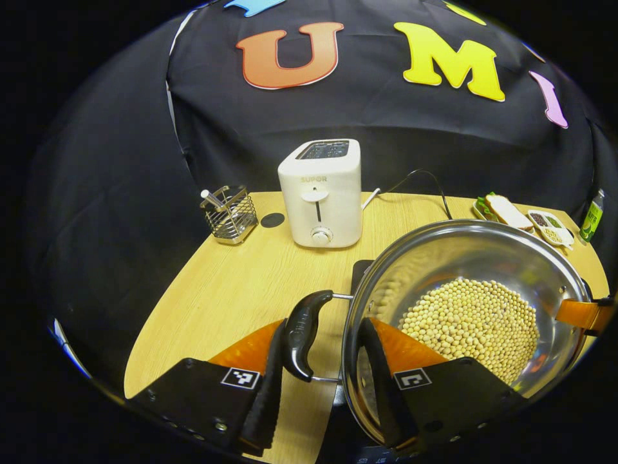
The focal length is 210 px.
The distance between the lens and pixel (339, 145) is 33.4cm.
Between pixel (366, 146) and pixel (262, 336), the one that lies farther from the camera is pixel (366, 146).
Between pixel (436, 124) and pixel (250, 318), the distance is 63.0cm.
